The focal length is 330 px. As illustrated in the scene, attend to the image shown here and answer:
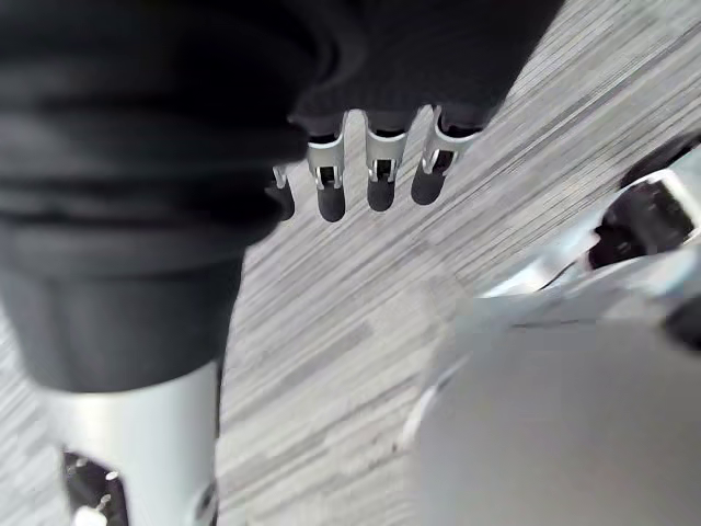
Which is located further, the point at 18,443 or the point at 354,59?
the point at 18,443

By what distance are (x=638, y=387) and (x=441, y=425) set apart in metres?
0.078

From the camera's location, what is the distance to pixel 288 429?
1.887ft

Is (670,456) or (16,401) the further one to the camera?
(16,401)

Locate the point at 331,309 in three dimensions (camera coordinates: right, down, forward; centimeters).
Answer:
(-1.5, 5.7, 54.3)

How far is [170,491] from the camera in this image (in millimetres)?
60

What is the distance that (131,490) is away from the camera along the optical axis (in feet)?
0.190

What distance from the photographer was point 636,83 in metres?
0.402

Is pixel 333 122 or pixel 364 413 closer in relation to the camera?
pixel 333 122

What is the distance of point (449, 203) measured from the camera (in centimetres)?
47.9

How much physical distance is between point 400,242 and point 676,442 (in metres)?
0.422

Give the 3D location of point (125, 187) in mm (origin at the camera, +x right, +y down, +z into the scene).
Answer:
(-29, -12, 45)

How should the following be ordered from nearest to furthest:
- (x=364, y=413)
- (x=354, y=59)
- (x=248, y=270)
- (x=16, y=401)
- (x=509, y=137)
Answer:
(x=354, y=59), (x=509, y=137), (x=364, y=413), (x=248, y=270), (x=16, y=401)

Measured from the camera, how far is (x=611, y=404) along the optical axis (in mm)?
112

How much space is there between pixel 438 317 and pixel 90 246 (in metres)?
0.480

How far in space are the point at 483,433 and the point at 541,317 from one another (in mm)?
60

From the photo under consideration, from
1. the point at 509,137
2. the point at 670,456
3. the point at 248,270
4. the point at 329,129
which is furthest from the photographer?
the point at 248,270

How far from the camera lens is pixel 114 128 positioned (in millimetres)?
41

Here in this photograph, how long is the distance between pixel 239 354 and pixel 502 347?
529 mm

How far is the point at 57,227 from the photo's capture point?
44mm

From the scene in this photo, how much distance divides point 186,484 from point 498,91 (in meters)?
0.117

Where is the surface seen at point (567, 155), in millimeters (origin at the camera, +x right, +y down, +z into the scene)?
(295, -155, 428)

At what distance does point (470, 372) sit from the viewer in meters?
0.167
